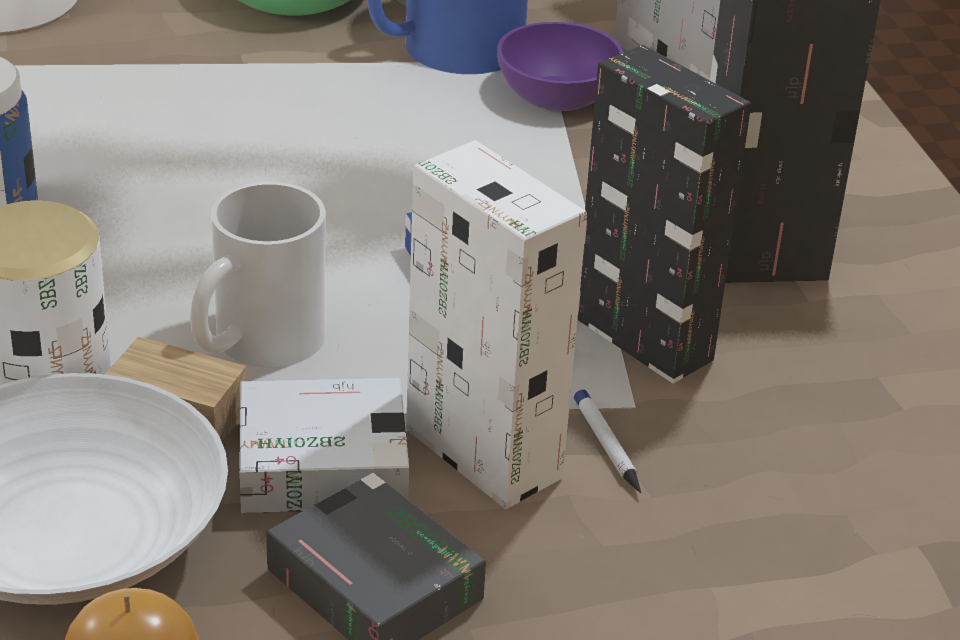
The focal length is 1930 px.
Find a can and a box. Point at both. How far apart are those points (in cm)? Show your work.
Can: pixel (50, 292), depth: about 103.1 cm
Box: pixel (492, 320), depth: about 99.1 cm
Gap in the image plane: about 23.6 cm
Depth gap = 103.1 - 99.1 = 4.0 cm
Total distance = sqrt(gap in the image plane^2 + depth gap^2) = sqrt(23.6^2 + 4.0^2) = 23.9 cm
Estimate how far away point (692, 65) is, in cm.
140.2
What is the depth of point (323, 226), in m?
1.113
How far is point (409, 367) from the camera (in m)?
1.071
